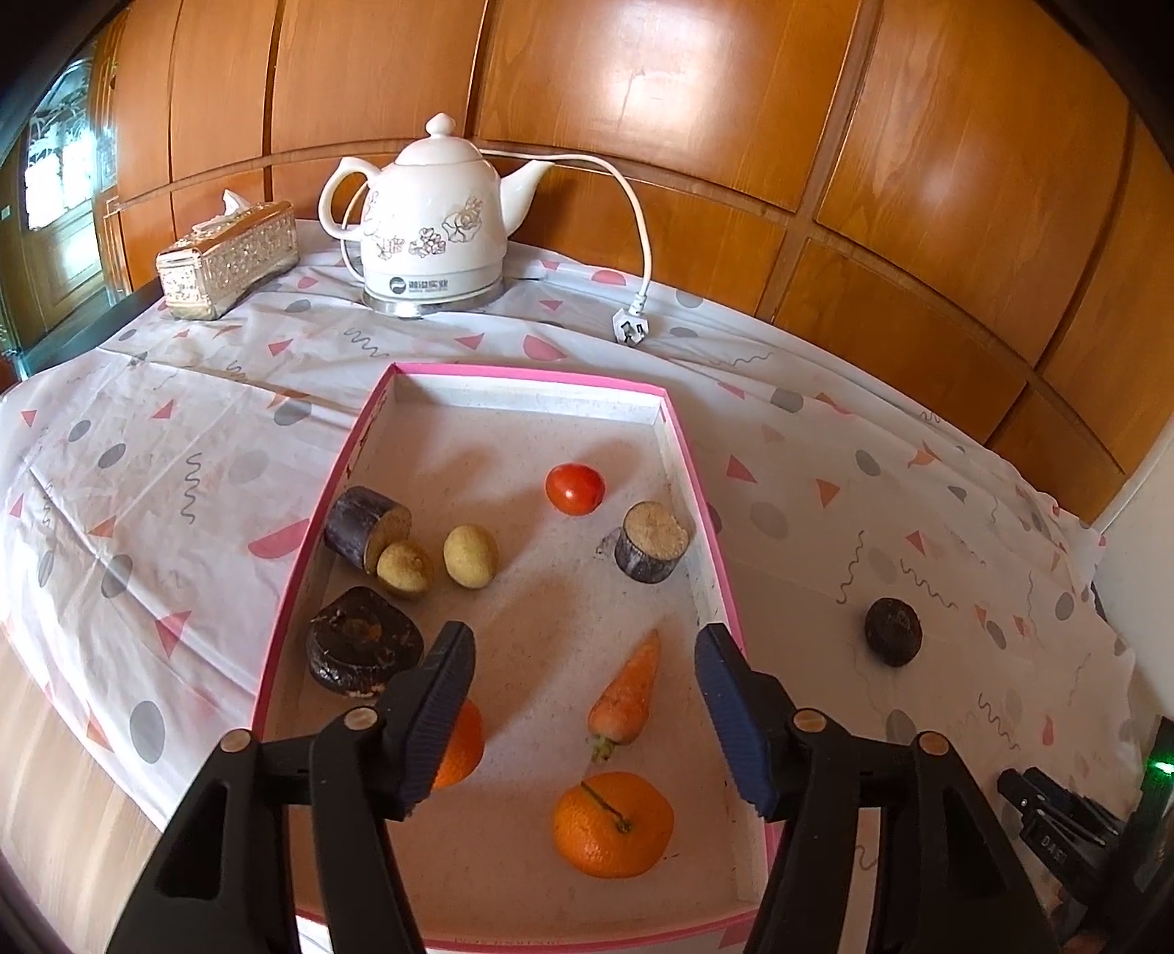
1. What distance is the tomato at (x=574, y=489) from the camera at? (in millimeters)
231
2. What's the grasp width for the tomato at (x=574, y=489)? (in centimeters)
3.2
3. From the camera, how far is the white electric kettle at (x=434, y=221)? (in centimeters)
31.8
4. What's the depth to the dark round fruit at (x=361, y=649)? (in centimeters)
14.6
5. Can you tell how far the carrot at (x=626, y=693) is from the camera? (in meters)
0.165
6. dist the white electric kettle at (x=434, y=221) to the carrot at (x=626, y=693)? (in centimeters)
38.6
